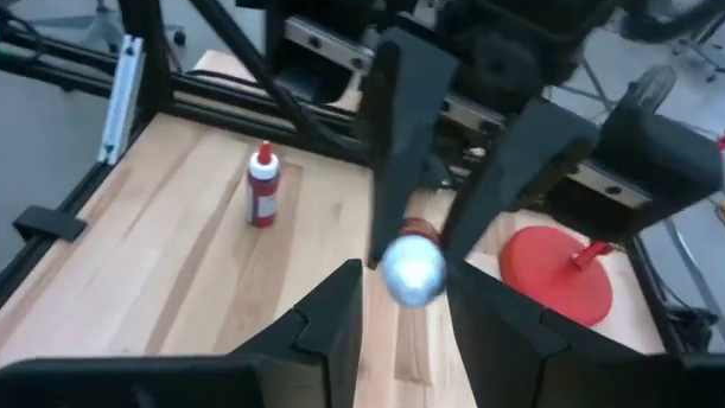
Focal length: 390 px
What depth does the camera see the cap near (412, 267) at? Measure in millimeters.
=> Around 104 mm
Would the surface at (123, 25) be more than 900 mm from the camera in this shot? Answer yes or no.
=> No
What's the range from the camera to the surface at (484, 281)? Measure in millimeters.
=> Around 88 mm
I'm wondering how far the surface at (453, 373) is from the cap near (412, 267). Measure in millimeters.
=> Around 348 mm
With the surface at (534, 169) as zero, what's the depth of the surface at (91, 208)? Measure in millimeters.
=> Around 289 mm
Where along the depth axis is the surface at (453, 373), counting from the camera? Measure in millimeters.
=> Around 401 mm
